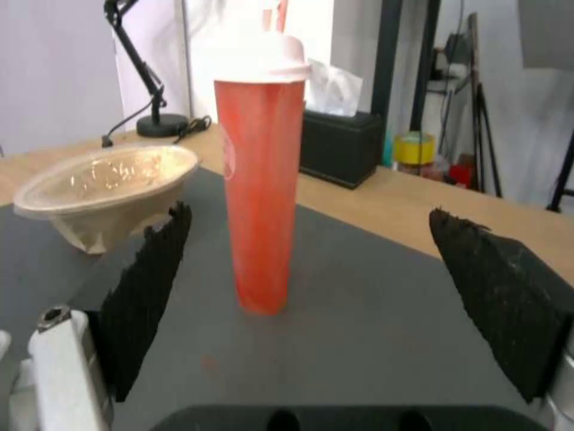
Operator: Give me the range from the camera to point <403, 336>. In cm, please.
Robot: approx. 28.2 cm
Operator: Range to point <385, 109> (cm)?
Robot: approx. 77.3 cm
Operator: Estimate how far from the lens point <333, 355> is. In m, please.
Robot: approx. 0.262 m
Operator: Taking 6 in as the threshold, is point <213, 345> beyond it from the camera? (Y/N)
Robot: Y
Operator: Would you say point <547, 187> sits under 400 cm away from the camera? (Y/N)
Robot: Y
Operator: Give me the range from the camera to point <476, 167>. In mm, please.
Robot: approx. 2229 mm
